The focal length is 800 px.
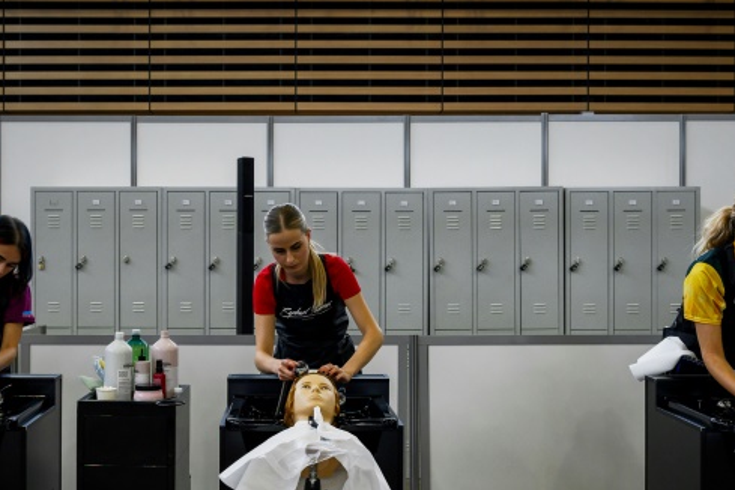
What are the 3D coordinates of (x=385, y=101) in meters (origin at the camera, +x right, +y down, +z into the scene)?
(0.16, -1.24, 6.86)

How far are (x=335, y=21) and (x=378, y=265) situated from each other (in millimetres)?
2545

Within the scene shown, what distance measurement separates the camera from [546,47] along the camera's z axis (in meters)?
6.83

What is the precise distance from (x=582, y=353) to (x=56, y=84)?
195 inches

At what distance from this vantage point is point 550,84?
6.88m

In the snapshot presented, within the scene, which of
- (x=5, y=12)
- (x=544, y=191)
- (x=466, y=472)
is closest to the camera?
(x=466, y=472)

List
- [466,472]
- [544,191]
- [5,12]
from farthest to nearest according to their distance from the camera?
1. [5,12]
2. [544,191]
3. [466,472]

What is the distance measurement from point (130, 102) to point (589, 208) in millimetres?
3901

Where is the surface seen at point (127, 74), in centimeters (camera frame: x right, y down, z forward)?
(-205, -145, 669)

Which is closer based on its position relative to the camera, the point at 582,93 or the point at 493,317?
the point at 493,317

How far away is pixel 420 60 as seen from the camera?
22.2 feet

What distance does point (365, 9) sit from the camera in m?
6.80

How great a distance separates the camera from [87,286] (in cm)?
542

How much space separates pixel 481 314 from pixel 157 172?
8.47 feet

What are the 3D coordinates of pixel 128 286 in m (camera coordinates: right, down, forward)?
(-1.63, 0.28, 5.44)

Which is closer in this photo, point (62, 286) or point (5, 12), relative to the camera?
point (62, 286)

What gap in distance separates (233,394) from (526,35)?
4.83 m

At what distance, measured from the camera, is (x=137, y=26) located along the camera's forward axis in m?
6.71

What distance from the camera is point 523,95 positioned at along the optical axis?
684cm

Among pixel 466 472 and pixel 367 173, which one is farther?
pixel 367 173

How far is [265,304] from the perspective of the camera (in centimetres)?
327

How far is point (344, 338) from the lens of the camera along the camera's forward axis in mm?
3411

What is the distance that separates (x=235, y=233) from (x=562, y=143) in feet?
8.18
